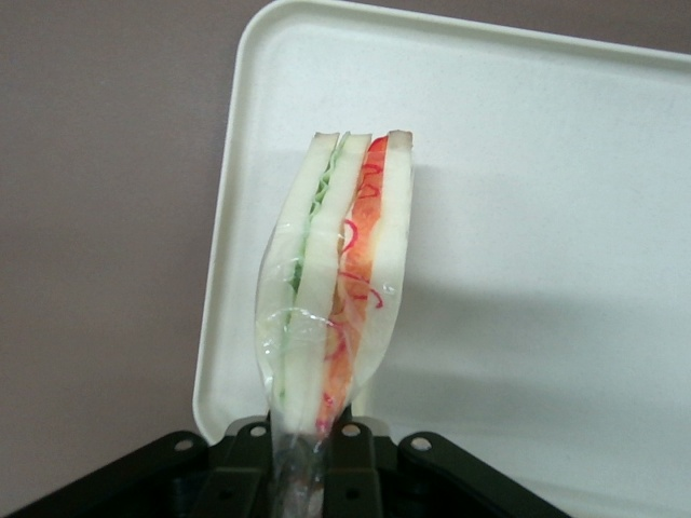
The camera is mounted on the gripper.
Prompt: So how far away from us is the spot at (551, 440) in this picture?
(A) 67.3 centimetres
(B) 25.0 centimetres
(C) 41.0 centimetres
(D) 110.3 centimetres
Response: (B)

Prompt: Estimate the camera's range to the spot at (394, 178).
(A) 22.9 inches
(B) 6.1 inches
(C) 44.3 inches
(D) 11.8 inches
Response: (B)

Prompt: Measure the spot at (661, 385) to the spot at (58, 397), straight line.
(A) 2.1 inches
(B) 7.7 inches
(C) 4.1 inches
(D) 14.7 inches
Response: (D)

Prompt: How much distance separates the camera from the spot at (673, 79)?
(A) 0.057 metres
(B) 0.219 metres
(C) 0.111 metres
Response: (B)

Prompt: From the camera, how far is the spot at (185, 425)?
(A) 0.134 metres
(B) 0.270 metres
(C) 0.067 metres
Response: (B)

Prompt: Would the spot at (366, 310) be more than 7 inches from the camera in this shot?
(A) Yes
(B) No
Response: (B)

